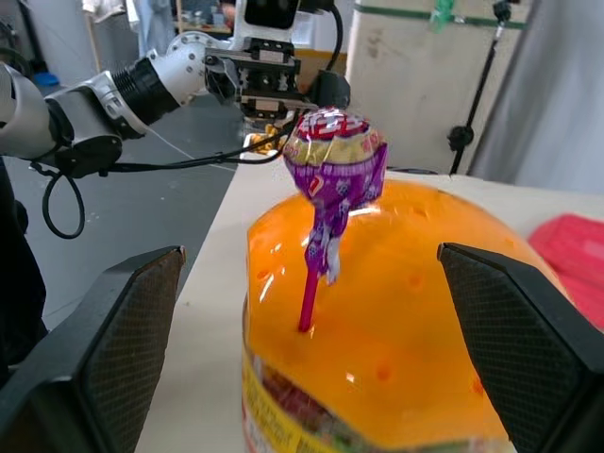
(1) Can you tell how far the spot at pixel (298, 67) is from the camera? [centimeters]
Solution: Depth: 31.2 centimeters.
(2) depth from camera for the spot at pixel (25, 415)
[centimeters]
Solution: The depth is 5.4 centimeters.
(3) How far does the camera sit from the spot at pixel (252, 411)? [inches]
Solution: Around 6.6 inches.
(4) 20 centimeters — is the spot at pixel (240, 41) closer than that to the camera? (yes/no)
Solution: No
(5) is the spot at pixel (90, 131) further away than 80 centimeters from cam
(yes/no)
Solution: No
